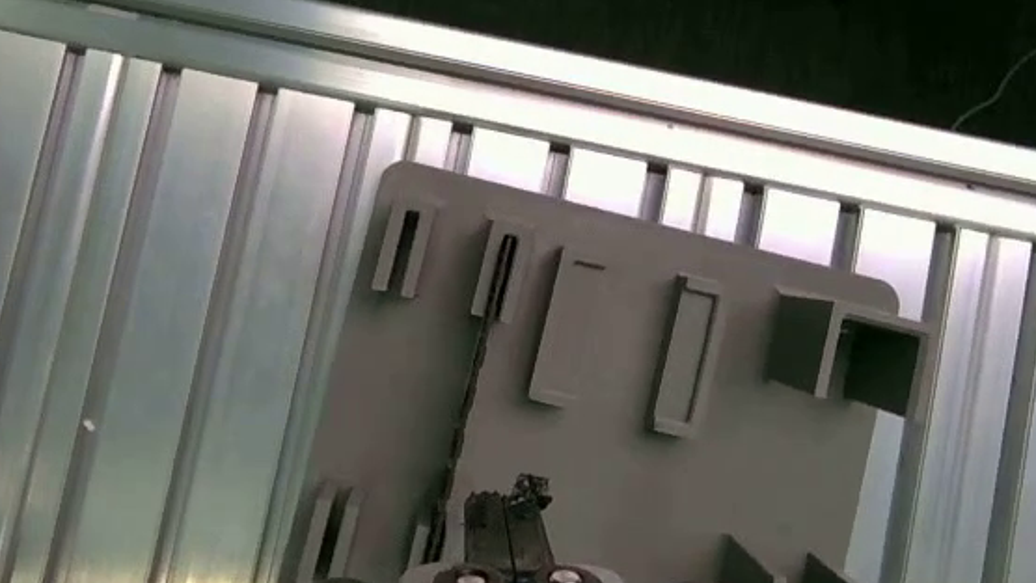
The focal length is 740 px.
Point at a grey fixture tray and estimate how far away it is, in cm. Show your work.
Pixel: (692, 384)
Opposite edges: (335, 370), (860, 487)
Size in pixels = √((860 − 335)² + (487 − 370)²) = 538 px
Physical size ≈ 20.6 cm
Depth = focal length × physical size / size in pixels = 740 × 20.6 / 538 = 28.3 cm
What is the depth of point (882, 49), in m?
1.12
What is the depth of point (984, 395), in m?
0.29
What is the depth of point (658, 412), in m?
0.27
